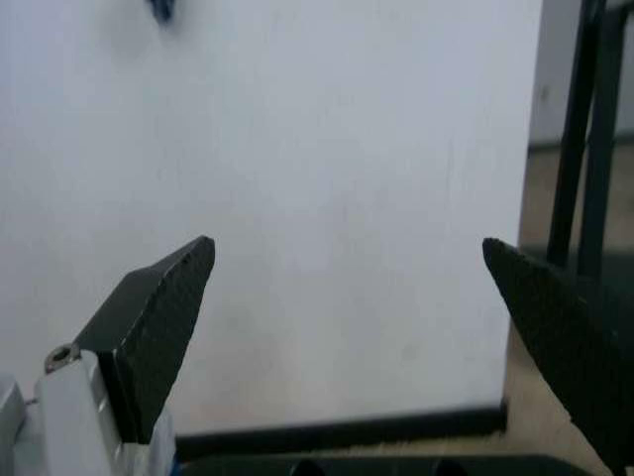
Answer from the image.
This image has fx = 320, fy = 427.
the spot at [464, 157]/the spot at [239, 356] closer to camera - The spot at [464, 157].
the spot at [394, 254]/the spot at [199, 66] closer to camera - The spot at [199, 66].
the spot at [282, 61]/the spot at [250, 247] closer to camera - The spot at [282, 61].
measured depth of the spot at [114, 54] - 44 cm.
